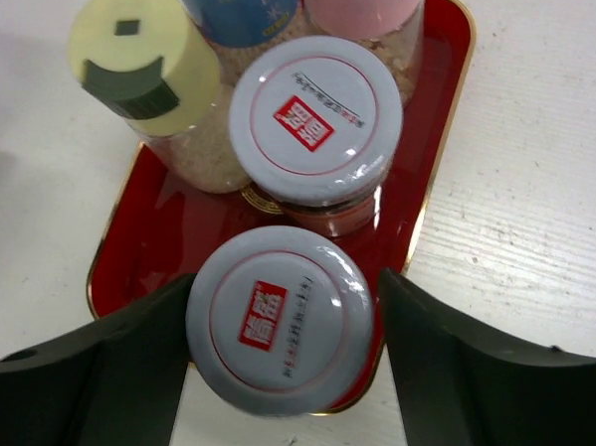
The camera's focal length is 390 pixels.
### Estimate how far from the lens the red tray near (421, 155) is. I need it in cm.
22.3 cm

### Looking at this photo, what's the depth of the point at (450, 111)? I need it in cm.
20.8 cm

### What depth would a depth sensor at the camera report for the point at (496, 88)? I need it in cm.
22.7 cm

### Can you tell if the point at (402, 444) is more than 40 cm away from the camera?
no

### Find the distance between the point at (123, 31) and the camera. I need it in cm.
13.9 cm

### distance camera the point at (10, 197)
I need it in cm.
26.3 cm

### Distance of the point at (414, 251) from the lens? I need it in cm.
21.8 cm

